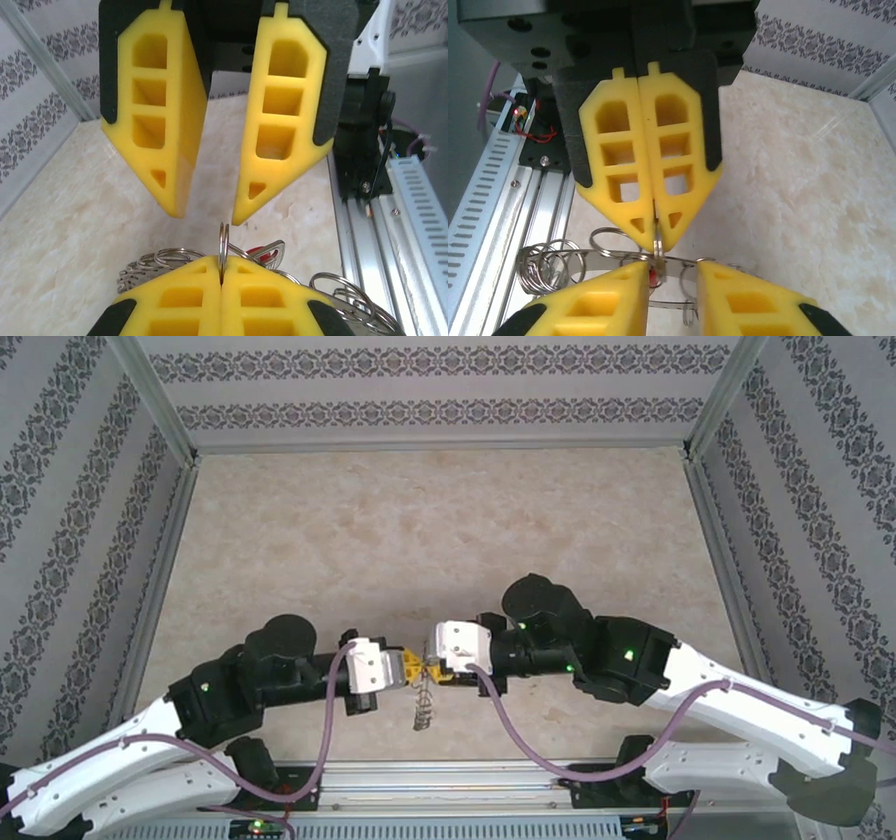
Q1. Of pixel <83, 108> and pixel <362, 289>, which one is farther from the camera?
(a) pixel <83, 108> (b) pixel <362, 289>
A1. (a)

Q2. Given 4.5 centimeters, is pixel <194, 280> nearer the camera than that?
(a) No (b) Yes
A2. (a)

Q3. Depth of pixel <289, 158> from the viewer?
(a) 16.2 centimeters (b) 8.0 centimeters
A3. (b)

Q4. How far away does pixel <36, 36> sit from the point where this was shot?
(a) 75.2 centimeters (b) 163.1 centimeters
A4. (a)

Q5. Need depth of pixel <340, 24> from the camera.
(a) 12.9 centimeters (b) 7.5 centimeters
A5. (b)

